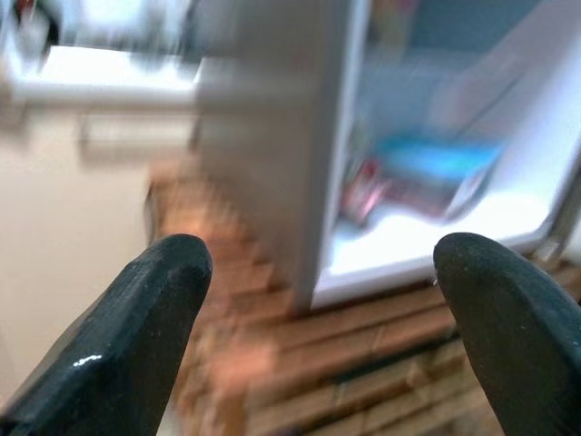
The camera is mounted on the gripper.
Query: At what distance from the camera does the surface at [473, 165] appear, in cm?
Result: I'd estimate 43.0 cm.
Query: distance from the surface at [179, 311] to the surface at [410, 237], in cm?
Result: roughly 38.0 cm
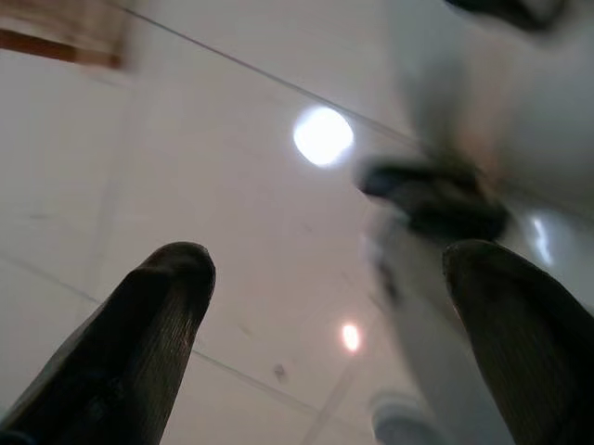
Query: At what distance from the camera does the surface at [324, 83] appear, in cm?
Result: I'd estimate 63.3 cm.
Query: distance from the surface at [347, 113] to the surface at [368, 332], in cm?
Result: roughly 42.6 cm
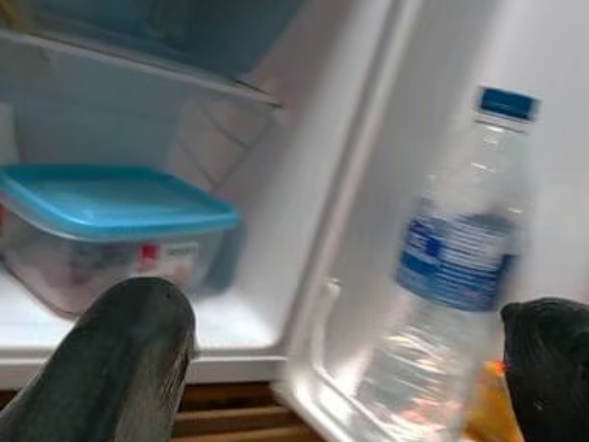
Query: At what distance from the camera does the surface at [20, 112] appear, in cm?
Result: I'd estimate 52.3 cm.
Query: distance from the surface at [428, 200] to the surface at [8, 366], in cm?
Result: roughly 29.3 cm
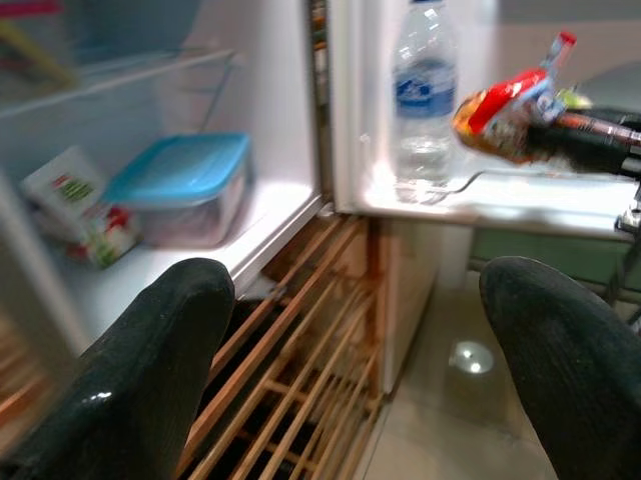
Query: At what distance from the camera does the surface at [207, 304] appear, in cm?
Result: I'd estimate 8.5 cm.
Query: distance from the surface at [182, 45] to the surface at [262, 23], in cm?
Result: roughly 12.0 cm
